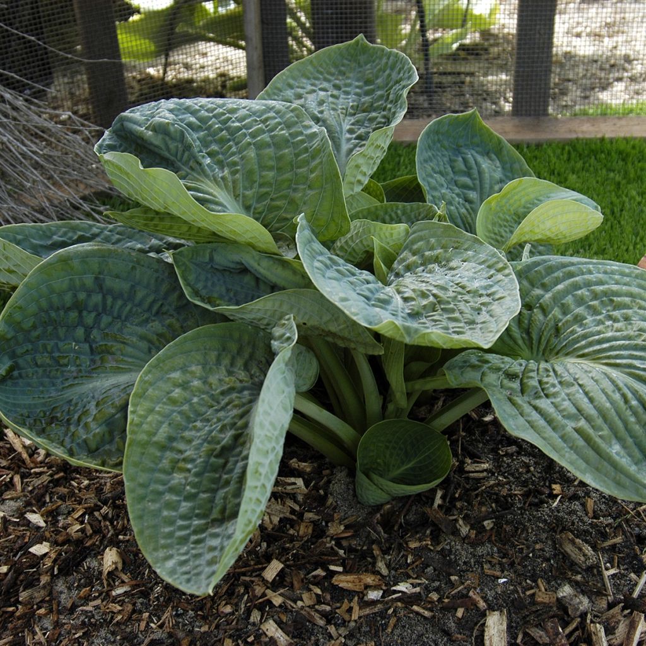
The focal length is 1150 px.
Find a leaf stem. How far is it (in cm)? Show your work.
Position in the image: (339, 382)
Opposite edges: (316, 338), (364, 429)
Apparent span = sqrt((364 - 316)^2 + (429 - 338)^2) = 103 px
Real span ≈ 10.9 cm
Depth = focal length * real span / apparent span = 1150 * 10.9 / 103 = 121.7 cm
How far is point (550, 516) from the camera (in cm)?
120.2
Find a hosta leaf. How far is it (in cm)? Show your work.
Position in the image: (205, 449)
Opposite edges: (173, 585), (234, 323)
Apparent span = sqrt((234 - 173)^2 + (585 - 323)^2) = 269 px
Real span ≈ 22.8 cm
Depth = focal length * real span / apparent span = 1150 * 22.8 / 269 = 97.5 cm
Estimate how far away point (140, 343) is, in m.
1.094
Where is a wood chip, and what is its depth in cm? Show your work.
Position in the image: (357, 581)
Opposite edges: (332, 581), (383, 581)
Apparent span = 383 - 332 = 51 px
Real span ≈ 5.1 cm
Depth = focal length * real span / apparent span = 1150 * 5.1 / 51 = 115.0 cm
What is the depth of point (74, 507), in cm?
128.7
